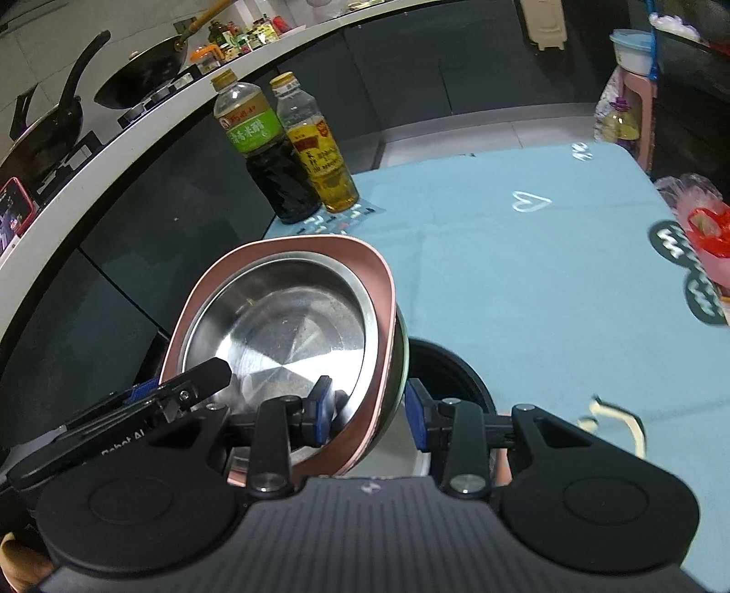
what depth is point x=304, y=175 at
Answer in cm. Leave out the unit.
49.9
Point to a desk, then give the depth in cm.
x=524, y=273, 32.5 centimeters
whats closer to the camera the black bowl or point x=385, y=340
point x=385, y=340
